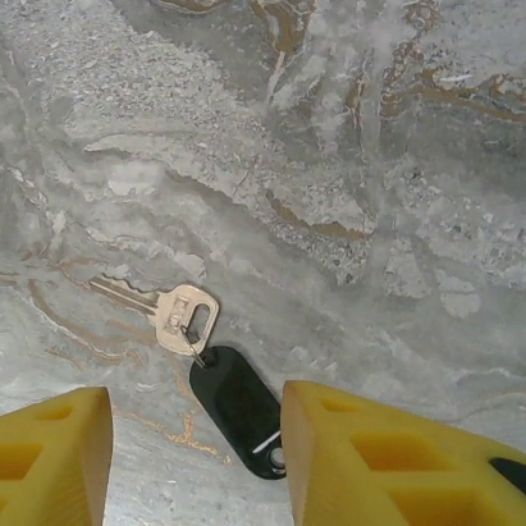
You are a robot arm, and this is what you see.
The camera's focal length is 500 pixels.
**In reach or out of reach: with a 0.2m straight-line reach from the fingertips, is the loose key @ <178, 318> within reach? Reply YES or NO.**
YES

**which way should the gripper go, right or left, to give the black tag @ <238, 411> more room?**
left

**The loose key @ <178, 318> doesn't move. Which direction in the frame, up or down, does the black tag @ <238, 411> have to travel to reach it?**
up

